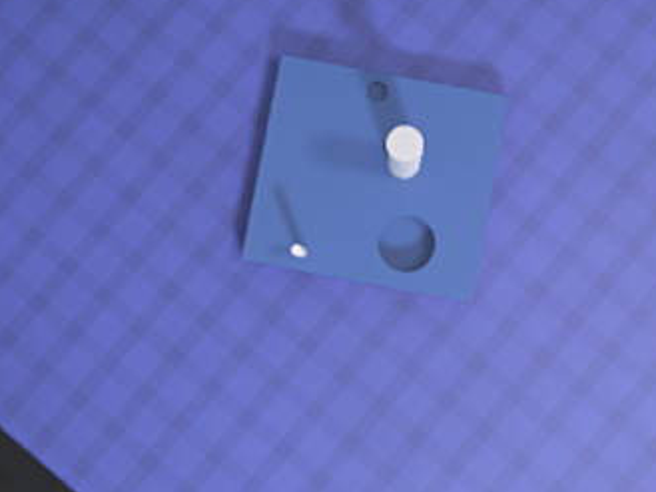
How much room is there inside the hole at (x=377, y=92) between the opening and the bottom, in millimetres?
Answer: 4
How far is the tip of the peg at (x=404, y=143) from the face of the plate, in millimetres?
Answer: 63
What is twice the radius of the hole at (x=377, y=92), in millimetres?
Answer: 11
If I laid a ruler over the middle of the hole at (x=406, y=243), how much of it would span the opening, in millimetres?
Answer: 30
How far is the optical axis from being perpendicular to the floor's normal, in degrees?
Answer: 85
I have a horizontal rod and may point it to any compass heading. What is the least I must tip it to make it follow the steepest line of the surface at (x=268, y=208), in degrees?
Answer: 0
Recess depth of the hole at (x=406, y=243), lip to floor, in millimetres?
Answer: 10
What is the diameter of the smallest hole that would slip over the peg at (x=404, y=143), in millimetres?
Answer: 17
